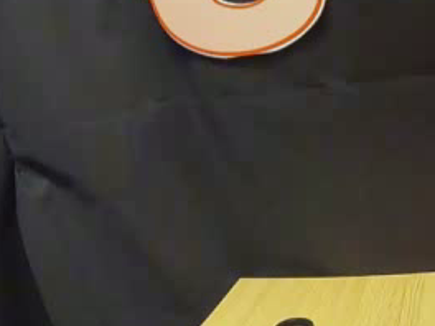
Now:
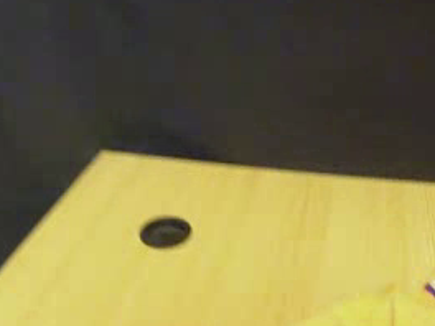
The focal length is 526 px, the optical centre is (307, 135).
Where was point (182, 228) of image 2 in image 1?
[306, 324]
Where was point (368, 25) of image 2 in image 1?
[424, 148]
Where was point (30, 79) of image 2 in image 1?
[174, 222]
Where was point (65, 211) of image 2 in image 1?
[214, 321]
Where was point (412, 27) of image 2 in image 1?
out of view
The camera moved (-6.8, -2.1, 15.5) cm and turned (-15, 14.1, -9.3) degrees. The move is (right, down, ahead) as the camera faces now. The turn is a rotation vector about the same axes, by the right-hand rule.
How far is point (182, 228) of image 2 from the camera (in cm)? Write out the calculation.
In image 1: (306, 324)
Lens distortion: too large to triangulate
Estimated depth: about 54.9 cm
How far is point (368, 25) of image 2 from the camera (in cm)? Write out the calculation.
In image 1: (424, 148)
Lens distortion: too large to triangulate
Estimated depth: about 52.8 cm
